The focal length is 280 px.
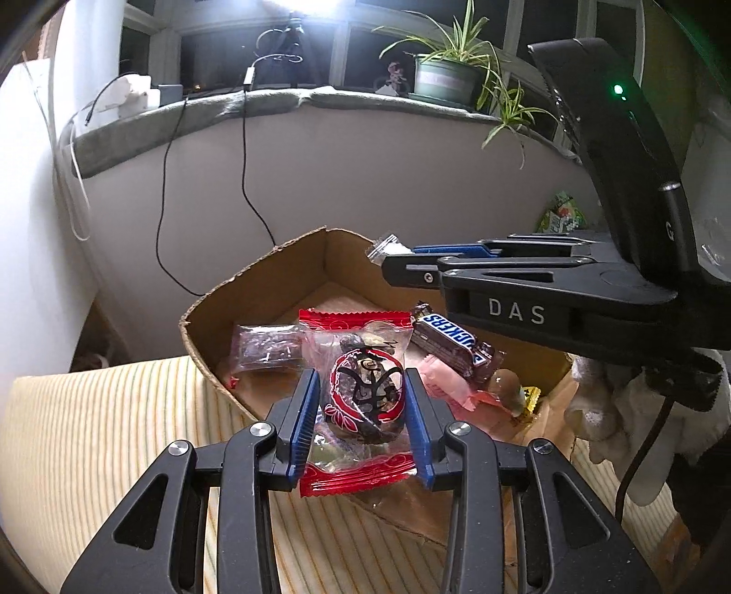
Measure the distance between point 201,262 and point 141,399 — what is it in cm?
34.2

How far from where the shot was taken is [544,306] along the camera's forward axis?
0.060 m

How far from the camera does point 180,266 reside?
43.4cm

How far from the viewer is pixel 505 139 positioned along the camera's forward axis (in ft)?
1.581

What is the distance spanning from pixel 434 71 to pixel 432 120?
0.131m

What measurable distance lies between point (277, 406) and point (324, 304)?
177 mm

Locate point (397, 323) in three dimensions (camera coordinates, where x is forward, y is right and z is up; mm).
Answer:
(133, 17, -10)

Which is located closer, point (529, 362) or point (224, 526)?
point (224, 526)

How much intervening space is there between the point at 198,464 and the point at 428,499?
0.148m

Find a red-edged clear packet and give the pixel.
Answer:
(361, 402)

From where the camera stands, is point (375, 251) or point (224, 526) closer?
point (224, 526)

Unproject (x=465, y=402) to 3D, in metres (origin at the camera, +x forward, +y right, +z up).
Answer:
(0.153, 0.063, -0.060)

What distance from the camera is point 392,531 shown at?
132mm

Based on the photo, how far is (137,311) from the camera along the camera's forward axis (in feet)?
1.501

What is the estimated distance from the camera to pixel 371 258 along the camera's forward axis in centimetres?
17.1

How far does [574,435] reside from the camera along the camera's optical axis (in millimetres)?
122

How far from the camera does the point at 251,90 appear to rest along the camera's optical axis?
1.041 feet

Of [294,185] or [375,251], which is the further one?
[294,185]
